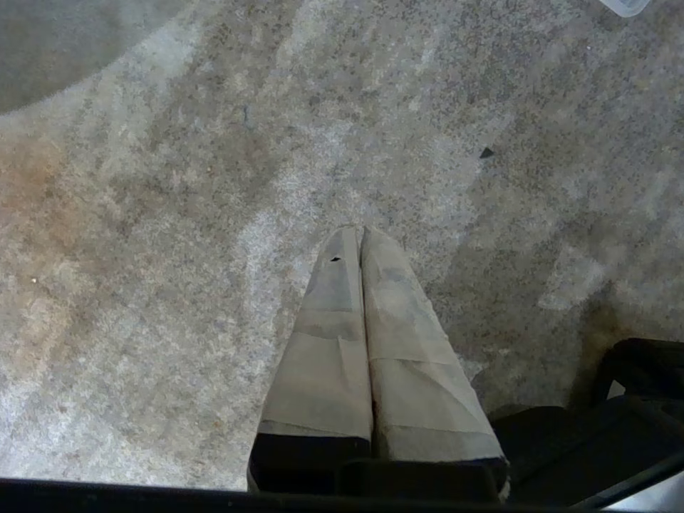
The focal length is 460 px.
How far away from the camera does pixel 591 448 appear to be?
0.329 m

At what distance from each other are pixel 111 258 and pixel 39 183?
11.1cm

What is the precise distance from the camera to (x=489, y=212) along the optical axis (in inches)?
19.57

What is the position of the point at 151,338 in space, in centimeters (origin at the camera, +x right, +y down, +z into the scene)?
(-22.1, 9.5, 51.7)

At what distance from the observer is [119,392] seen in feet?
1.737

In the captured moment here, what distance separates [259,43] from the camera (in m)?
0.459

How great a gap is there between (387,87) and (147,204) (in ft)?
0.924

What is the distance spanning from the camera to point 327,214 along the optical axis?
494mm

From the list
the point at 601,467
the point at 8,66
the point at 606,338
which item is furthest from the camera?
the point at 606,338

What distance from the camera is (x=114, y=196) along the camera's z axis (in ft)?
1.591

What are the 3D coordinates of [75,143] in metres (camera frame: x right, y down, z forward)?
(-0.284, -0.120, 0.473)

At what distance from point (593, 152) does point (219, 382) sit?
0.478m

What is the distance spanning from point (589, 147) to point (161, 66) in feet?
1.463

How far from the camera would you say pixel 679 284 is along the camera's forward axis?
1.695 feet

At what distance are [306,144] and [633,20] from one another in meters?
0.339

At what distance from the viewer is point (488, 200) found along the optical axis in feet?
1.622

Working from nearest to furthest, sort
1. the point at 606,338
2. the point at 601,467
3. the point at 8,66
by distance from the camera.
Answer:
1. the point at 601,467
2. the point at 8,66
3. the point at 606,338

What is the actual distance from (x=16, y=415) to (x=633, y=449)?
2.083 feet

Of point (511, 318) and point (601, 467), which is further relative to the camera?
point (511, 318)

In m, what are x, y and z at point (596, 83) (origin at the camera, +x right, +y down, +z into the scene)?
(0.253, -0.172, 0.474)

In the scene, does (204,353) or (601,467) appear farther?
(204,353)

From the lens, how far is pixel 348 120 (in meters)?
0.476
